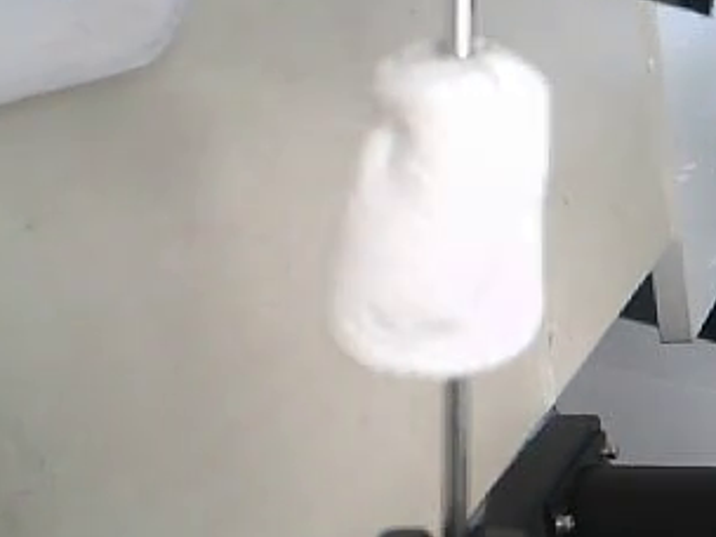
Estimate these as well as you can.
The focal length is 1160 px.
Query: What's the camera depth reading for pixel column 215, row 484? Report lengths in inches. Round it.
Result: About 12 inches
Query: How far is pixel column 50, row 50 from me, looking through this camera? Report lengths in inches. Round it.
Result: About 10 inches
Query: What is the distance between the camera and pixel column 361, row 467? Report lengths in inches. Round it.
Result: About 15 inches
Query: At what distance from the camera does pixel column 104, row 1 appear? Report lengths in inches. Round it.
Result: About 11 inches
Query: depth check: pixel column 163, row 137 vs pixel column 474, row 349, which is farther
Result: Pixel column 163, row 137
